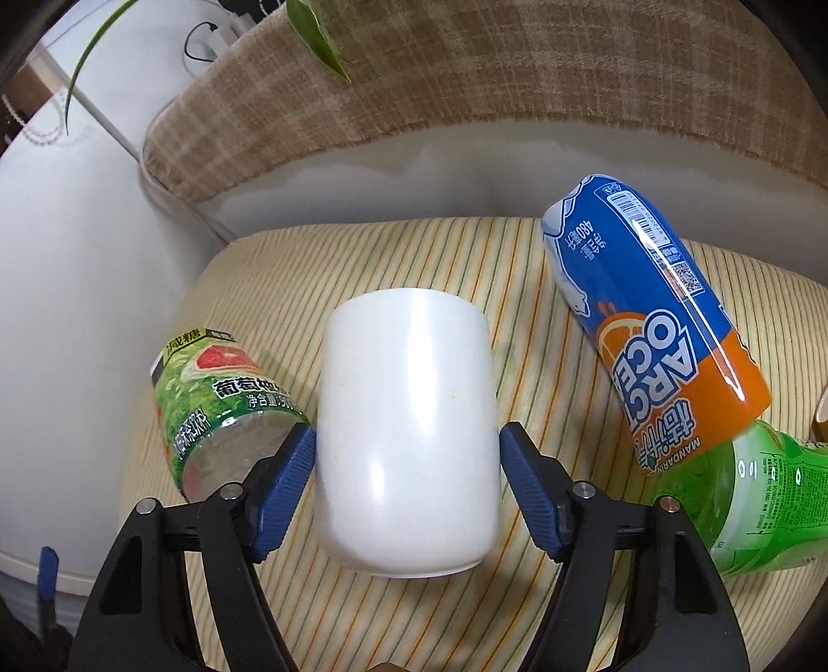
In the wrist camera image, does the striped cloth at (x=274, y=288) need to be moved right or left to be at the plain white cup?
right
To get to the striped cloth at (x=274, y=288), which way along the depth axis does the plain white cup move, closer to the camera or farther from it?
farther
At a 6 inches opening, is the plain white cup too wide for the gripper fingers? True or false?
false
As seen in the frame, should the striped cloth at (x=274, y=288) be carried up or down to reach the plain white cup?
down
